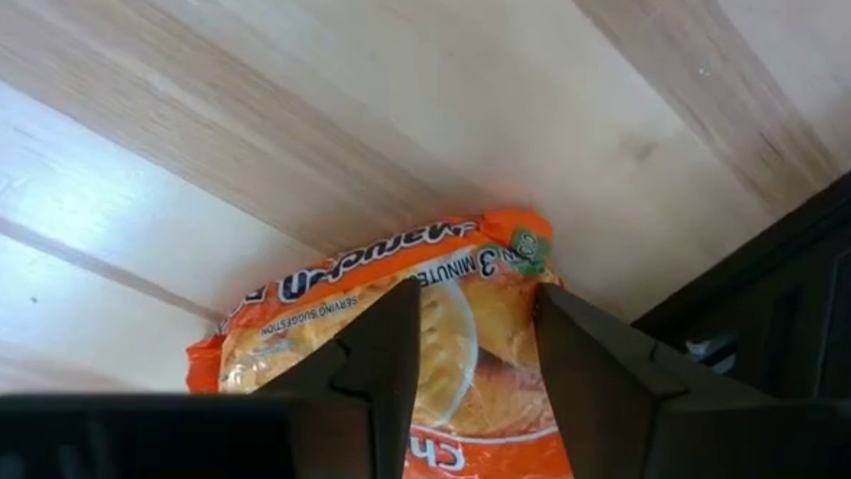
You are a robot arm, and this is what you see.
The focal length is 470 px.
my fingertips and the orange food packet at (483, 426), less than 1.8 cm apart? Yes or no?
No
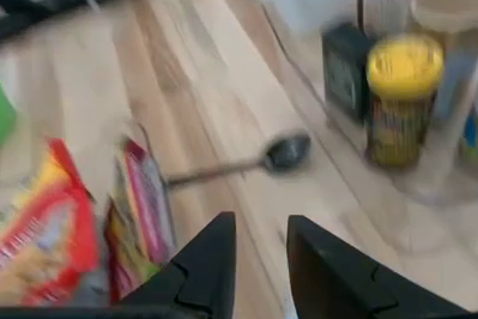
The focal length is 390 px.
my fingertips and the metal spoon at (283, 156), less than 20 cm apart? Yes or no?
No
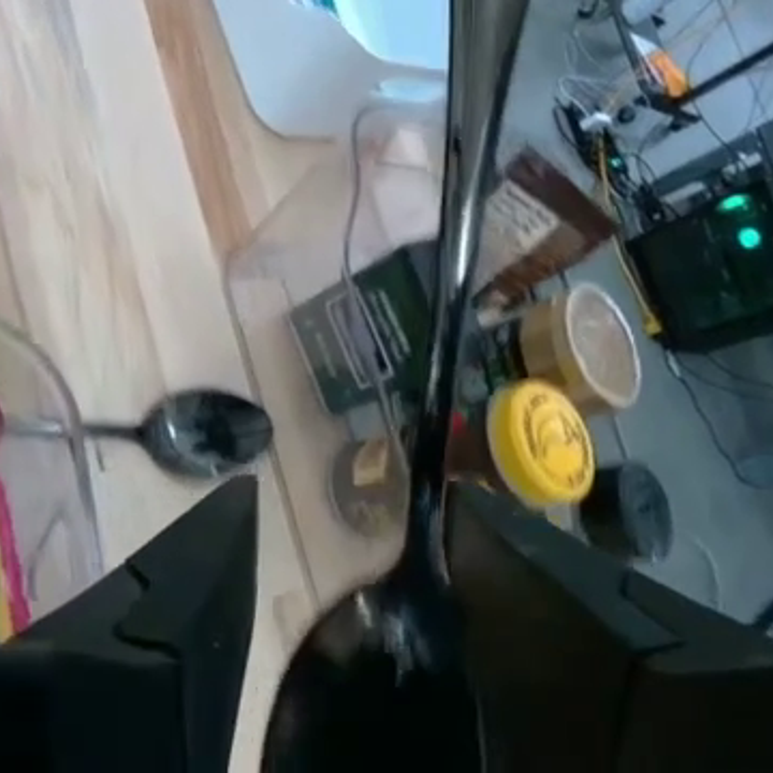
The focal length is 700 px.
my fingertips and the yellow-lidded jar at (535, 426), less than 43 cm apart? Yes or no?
Yes
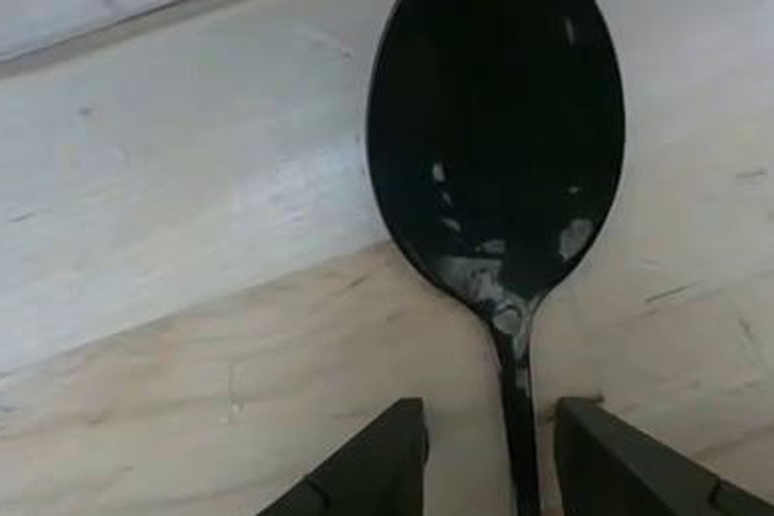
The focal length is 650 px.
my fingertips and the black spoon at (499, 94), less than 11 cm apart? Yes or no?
Yes
